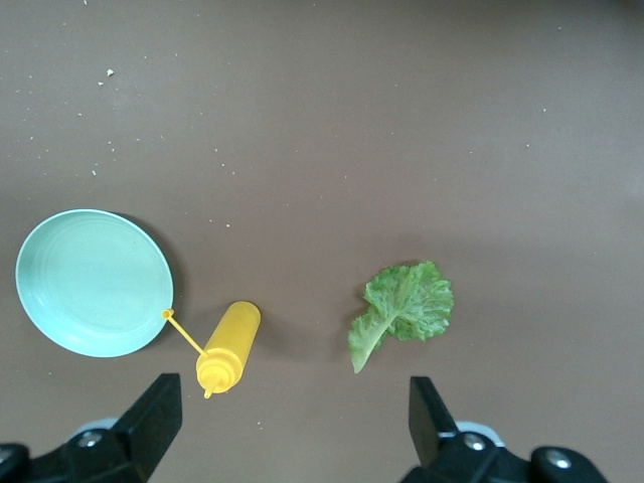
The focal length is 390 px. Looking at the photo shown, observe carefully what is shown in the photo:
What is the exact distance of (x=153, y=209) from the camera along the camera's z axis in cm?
49.8

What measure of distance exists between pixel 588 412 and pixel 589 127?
40.7cm

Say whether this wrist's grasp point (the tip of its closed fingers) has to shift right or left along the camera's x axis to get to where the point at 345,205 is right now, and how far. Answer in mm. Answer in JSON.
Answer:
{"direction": "right", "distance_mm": 38}

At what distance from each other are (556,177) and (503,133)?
9.2cm

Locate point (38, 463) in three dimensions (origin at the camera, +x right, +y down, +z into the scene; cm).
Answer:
(-7.6, 5.9, 10.3)

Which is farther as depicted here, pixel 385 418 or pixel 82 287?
pixel 385 418

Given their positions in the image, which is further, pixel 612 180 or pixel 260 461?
pixel 260 461

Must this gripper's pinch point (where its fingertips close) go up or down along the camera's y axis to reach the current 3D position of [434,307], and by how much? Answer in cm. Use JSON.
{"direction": "down", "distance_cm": 2.6}

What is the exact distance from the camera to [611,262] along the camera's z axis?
1.704ft

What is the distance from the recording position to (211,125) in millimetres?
476

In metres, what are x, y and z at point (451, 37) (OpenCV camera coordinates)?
(0.150, -0.244, 0.458)

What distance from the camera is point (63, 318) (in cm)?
51.9

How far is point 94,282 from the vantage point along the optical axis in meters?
0.51

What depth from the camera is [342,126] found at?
478 millimetres

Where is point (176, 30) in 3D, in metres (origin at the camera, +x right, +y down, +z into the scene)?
(-0.173, -0.249, 0.452)

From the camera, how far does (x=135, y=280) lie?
1.678ft

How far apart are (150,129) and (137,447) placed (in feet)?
1.45

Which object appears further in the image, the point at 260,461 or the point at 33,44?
the point at 260,461

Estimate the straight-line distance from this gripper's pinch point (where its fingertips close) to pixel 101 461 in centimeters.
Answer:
8.2

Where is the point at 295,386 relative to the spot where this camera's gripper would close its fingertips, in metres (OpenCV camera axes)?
(-0.031, 0.145, 0.391)

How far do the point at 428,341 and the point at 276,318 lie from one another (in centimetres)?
21.3

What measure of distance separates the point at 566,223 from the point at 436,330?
22.0cm

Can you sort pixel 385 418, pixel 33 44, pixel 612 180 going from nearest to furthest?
1. pixel 33 44
2. pixel 612 180
3. pixel 385 418

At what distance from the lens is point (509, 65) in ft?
1.52

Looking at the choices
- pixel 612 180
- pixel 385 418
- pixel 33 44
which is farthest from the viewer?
pixel 385 418

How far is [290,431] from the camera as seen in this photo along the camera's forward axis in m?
0.57

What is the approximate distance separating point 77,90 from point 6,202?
0.17 meters
